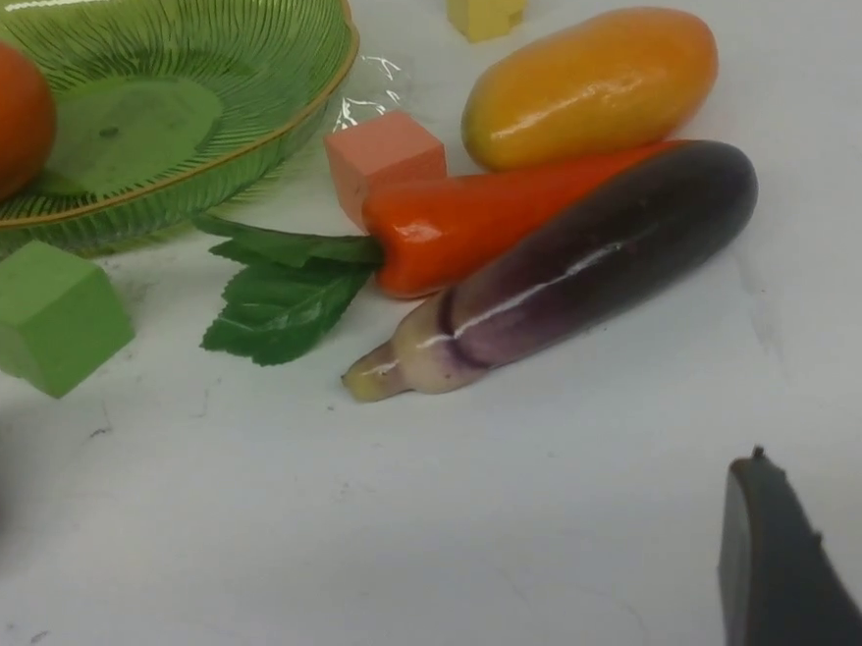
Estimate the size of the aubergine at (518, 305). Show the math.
Actual span ≈ 16.3 cm
Edge pixels: (364, 402), (750, 162)
Apparent span = sqrt((750 - 364)^2 + (402 - 162)^2) = 455 px
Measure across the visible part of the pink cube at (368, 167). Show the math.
Actual span ≈ 4.4 cm
Edge pixels: (336, 189), (425, 130)
Apparent span = sqrt((425 - 336)^2 + (189 - 130)^2) = 107 px
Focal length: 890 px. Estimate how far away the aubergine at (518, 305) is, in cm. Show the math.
Distance from the camera = focal length * actual span / apparent span = 890 * 16.3 / 455 = 31.9 cm
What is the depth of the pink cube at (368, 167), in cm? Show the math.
Distance from the camera = focal length * actual span / apparent span = 890 * 4.4 / 107 = 36.6 cm
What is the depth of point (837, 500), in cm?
25.5
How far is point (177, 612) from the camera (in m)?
0.241
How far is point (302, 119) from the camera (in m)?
0.363
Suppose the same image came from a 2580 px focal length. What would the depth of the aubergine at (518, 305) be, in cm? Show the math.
Distance from the camera = focal length * actual span / apparent span = 2580 * 16.3 / 455 = 92.4 cm
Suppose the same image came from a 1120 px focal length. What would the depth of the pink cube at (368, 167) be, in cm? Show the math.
Distance from the camera = focal length * actual span / apparent span = 1120 * 4.4 / 107 = 46.1 cm
